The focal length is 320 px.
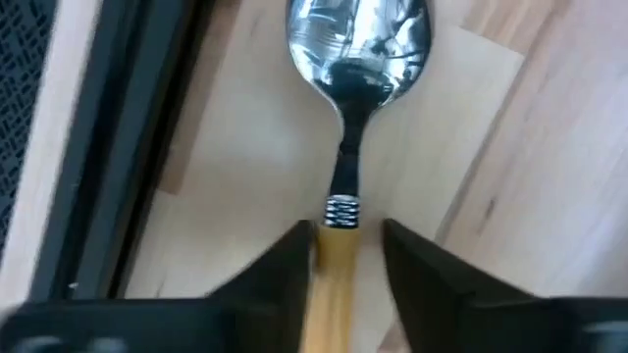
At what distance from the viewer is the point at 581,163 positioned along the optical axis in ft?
0.32

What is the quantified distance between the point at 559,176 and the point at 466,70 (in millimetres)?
45

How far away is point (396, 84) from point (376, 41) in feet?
0.04

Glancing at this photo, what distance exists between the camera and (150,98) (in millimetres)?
92

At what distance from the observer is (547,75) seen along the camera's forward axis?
0.301 ft

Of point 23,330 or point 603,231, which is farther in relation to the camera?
point 603,231

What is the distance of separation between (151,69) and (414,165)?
0.264 ft

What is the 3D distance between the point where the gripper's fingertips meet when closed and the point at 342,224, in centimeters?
1.7

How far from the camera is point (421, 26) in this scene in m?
0.08

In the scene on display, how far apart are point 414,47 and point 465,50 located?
0.052ft

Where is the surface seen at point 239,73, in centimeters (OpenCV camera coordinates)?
(-2.2, -3.1, 9.1)

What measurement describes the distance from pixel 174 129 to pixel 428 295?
0.08 meters

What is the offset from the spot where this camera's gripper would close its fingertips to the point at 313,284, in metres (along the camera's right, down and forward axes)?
(-0.011, 0.014, -0.010)

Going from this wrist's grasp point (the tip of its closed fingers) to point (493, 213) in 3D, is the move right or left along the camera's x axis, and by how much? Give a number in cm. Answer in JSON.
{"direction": "right", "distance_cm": 4.6}

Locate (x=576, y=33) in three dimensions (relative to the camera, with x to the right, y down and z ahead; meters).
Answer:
(0.074, -0.042, 0.089)

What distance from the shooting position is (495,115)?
0.09 meters

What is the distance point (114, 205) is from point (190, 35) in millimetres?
58

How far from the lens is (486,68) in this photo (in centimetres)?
8.9

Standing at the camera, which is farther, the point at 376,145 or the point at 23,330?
the point at 376,145

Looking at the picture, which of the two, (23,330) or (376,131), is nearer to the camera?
(23,330)

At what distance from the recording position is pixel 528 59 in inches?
3.59

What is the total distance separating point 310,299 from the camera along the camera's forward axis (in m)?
0.10

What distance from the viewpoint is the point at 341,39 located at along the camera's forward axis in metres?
0.08

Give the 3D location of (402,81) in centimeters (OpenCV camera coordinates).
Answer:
(2.3, -2.7, 8.6)

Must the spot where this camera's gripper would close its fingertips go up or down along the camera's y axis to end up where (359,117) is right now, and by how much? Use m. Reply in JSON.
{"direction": "up", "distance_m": 0.037}
